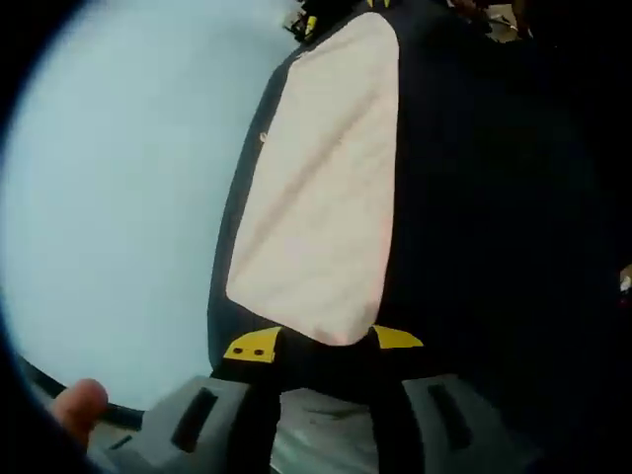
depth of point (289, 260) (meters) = 0.242
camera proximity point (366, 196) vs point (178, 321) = point (366, 196)
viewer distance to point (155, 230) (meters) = 0.416
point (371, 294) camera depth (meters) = 0.151
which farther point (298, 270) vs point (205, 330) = point (205, 330)
